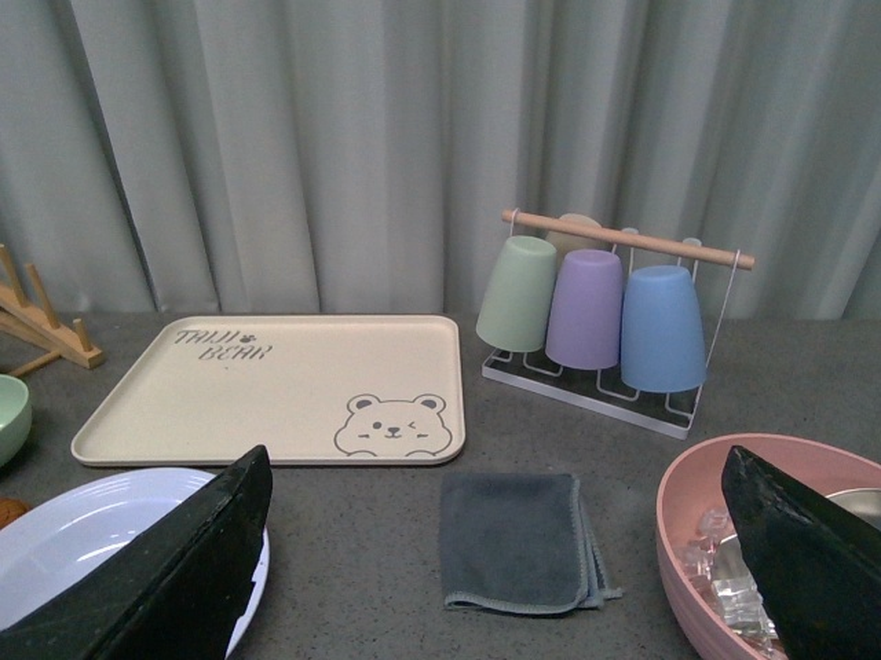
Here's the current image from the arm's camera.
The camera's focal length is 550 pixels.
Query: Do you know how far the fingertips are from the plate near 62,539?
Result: 0.447 metres.
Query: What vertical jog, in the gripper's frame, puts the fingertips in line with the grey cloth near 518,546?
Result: Down 0.286 metres.
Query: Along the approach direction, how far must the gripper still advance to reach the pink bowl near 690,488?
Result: 0.216 metres.
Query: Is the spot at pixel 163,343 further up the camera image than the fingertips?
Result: Yes.
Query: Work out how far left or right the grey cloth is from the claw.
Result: Right 0.051 metres.
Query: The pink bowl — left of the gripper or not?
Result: No.
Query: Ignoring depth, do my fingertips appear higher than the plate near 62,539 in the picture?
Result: Yes.
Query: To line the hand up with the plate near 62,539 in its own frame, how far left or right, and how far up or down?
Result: Left 0.295 metres and down 0.269 metres.
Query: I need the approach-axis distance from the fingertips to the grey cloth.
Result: 0.212 metres.
